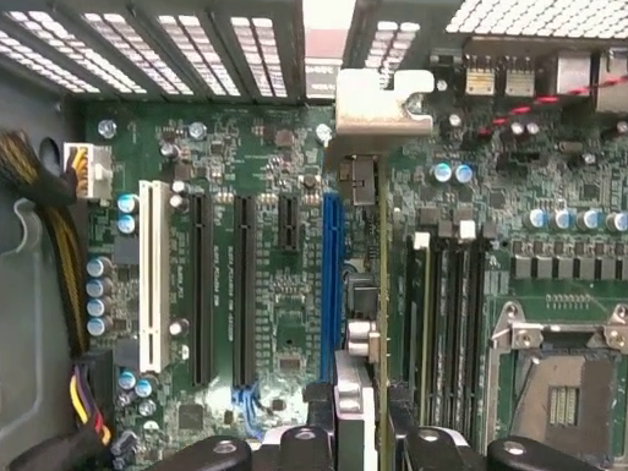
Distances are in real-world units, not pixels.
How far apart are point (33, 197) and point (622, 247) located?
25.4 cm

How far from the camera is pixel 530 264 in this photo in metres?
0.223

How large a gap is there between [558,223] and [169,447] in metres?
0.214

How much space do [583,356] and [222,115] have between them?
0.685ft

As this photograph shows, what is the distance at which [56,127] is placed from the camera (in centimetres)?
21.7

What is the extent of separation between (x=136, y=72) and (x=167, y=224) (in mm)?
68

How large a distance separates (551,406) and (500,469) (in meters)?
0.162

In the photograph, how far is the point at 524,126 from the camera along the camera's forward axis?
0.223 metres

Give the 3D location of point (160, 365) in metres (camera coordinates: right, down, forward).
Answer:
(-0.069, 0.058, 0.216)

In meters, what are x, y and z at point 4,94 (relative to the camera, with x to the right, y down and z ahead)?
(-0.113, -0.051, 0.180)

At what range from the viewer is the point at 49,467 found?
16.7 cm

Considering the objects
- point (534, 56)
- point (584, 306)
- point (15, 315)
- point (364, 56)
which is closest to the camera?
point (364, 56)

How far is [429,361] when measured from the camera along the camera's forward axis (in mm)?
226

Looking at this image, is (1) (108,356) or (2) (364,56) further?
(1) (108,356)

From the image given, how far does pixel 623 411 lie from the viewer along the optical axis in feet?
0.760

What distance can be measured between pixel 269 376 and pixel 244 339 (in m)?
0.024

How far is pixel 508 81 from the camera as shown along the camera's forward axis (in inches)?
8.35

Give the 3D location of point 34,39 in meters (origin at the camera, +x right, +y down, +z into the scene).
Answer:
(-0.086, -0.060, 0.151)

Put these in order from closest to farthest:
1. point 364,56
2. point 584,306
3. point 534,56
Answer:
point 364,56 → point 534,56 → point 584,306

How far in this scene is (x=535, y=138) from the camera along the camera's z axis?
227 millimetres

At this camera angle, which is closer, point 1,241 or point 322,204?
point 1,241

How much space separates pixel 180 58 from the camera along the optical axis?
166mm

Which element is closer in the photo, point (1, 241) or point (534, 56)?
point (1, 241)
